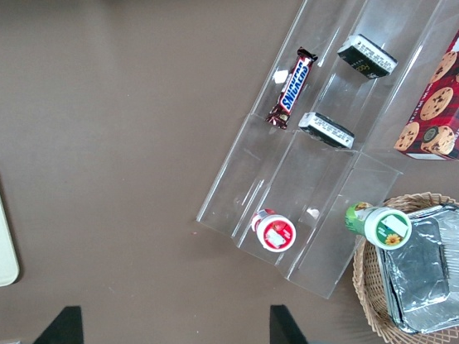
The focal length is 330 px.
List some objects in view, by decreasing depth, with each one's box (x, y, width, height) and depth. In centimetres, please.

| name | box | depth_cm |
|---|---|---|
| clear plastic tray | [197, 0, 262, 298] | 61.5 |
| chocolate bar | [266, 47, 51, 82] | 53.7 |
| black white small box | [298, 112, 57, 37] | 47.7 |
| red white plastic bottle | [251, 208, 46, 44] | 42.1 |
| green white plastic bottle | [345, 202, 67, 48] | 40.1 |

